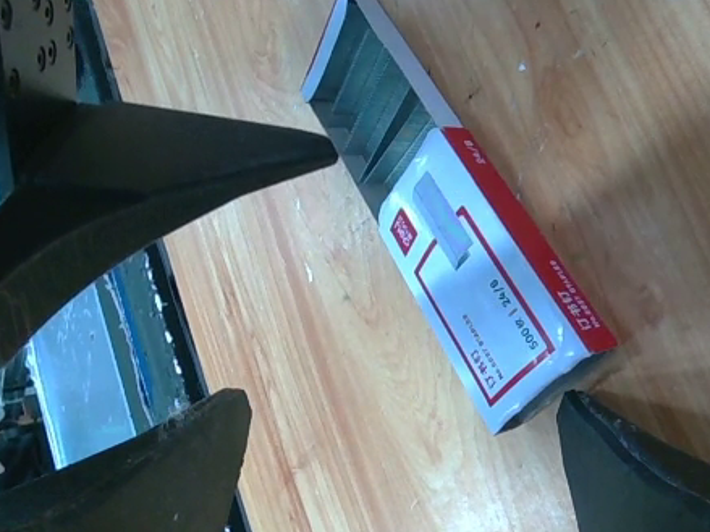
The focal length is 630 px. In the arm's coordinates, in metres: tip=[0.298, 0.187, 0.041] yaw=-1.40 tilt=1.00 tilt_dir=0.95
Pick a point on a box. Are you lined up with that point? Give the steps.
Box: pixel (519, 329)
Spot straight below the gripper: (463, 388)
Offset right in the image: about 0.019 m
Offset up in the image: about 0.019 m
Image right, in the arm's axes = (cos(yaw), sin(yaw)) = (cos(-1.40), sin(-1.40)) = (0.170, -0.985)
Image up, in the arm's axes = (-sin(yaw), cos(yaw)) = (0.985, 0.170)
Move = offset right * image right + offset up * image up = 0.019 * (0.170, -0.985) + 0.019 * (0.985, 0.170) = (0.022, -0.015) m
Goal = tip + move = (0.298, 0.187) + (0.022, -0.015) = (0.320, 0.172) m
Distance to move = sqrt(0.022^2 + (-0.015)^2) = 0.027 m
Lined up (within 0.02 m)? 0.027 >= 0.02, so no
